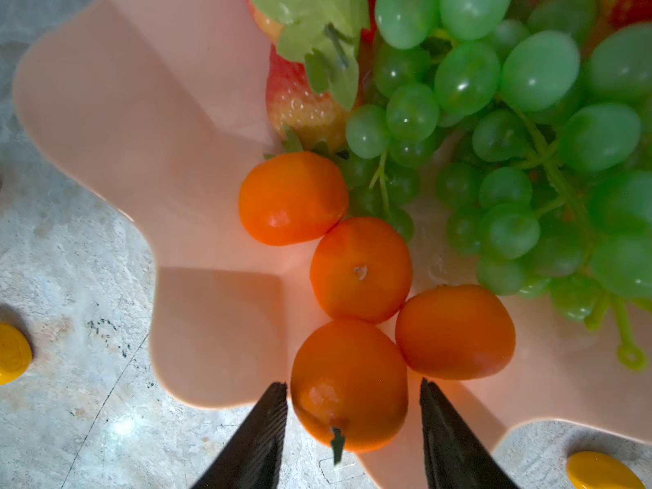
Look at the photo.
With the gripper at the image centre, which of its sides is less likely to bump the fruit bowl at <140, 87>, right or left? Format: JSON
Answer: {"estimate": "right"}
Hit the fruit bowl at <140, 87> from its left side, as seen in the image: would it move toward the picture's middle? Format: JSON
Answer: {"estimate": "yes"}
